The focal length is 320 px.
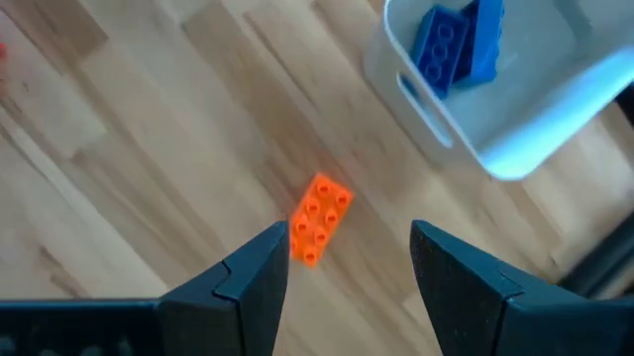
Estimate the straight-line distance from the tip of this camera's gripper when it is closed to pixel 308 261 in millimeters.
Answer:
140

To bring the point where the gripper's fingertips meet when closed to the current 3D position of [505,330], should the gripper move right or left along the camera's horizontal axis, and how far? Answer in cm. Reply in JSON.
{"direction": "right", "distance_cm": 2.3}

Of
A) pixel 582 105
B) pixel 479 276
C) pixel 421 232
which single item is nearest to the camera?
pixel 479 276

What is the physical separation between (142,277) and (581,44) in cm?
42.1

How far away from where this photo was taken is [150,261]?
24.4cm

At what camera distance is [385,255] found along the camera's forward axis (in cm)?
27.4

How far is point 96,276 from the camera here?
238mm

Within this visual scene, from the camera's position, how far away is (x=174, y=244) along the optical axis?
24.7 cm

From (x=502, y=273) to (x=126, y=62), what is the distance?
273 mm

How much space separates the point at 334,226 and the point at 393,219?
2.42 inches

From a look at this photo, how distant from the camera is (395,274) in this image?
0.906ft

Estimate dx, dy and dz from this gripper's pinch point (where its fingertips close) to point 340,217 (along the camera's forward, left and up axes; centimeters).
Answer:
(13.4, -0.2, -1.0)

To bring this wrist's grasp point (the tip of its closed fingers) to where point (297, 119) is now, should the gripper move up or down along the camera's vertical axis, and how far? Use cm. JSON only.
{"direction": "up", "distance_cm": 6.7}

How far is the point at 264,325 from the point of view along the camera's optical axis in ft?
0.254

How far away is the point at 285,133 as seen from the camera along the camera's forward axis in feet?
0.846

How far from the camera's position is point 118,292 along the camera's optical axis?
0.791ft

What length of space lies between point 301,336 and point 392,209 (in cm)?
13.1

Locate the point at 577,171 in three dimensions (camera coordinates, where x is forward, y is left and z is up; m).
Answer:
(0.301, -0.241, 0.007)

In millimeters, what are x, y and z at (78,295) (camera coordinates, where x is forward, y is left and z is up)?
(237, 182, -87)

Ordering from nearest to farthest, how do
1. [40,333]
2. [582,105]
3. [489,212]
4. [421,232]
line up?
[40,333]
[421,232]
[582,105]
[489,212]

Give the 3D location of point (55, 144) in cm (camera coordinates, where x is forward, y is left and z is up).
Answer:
(23.1, 19.5, 2.5)

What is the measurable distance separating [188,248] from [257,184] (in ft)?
0.237

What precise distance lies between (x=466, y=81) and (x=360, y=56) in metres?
0.086

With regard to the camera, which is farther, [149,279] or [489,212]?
[489,212]

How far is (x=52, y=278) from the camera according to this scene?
0.234 m

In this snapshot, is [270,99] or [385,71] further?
[270,99]

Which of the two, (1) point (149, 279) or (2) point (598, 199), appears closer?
(1) point (149, 279)
